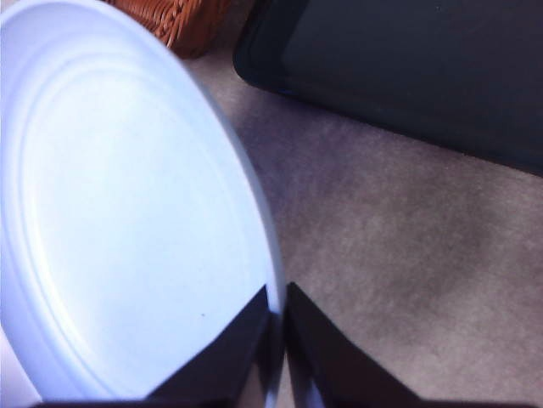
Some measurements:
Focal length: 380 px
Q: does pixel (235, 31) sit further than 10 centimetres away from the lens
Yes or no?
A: Yes.
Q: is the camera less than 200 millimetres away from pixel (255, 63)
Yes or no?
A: No.
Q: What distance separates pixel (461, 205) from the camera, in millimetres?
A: 213 millimetres.
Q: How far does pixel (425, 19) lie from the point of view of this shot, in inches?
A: 9.3 inches.
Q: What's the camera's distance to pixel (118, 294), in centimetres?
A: 18.2 centimetres.
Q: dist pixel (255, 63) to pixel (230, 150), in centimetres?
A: 20.9 centimetres.
